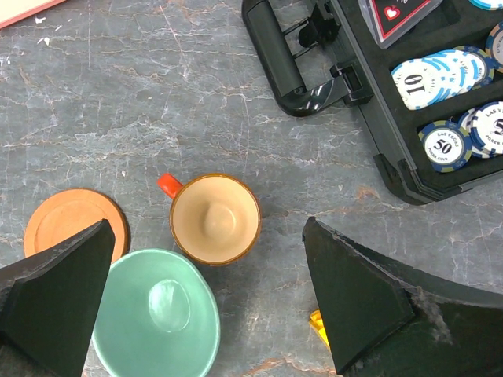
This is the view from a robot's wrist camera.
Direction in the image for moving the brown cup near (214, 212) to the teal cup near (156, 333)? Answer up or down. down
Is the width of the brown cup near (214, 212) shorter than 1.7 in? no
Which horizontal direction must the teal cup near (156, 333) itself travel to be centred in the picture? right
